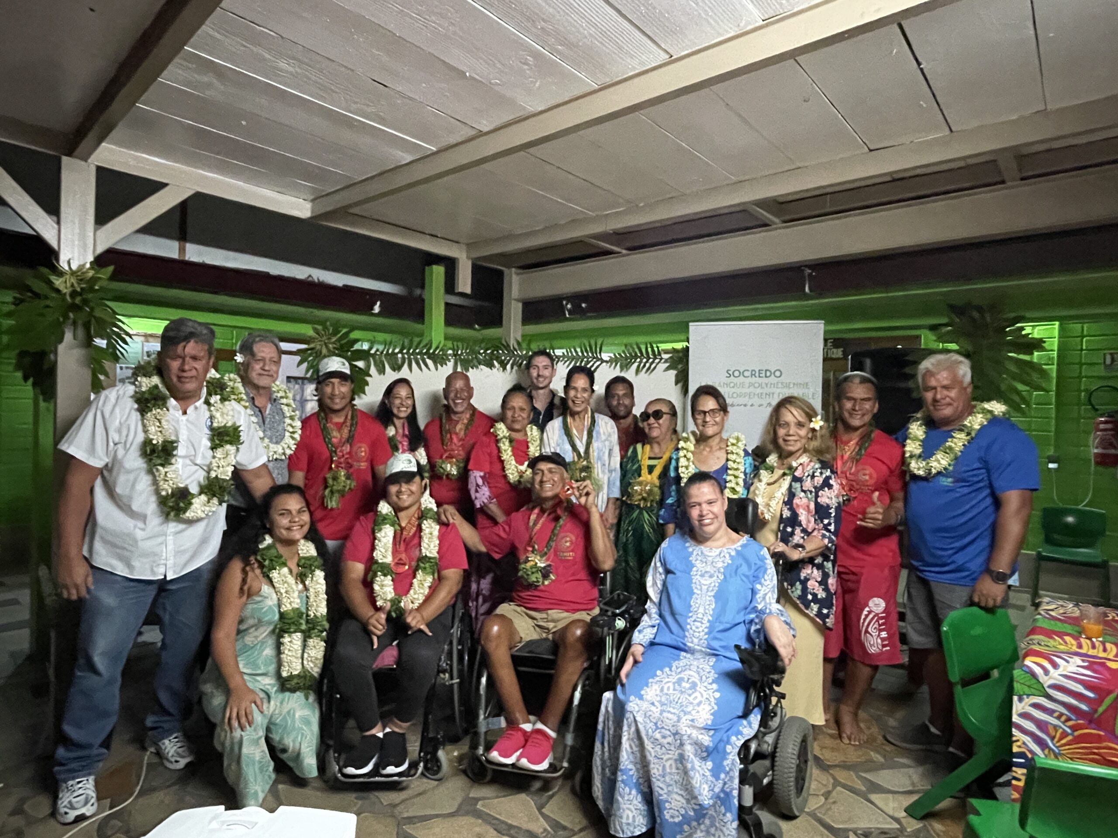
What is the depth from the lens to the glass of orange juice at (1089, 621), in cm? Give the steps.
Opposite edges: (1090, 604), (1090, 638)
Actual span parallel to the image plane ≈ 11.8 cm
Span in the image = 638 − 604 = 34 px
Focal length ≈ 650 px
Distance from the camera = focal length × actual span ÷ span in the image = 650 × 11.8 ÷ 34 = 225.6 cm
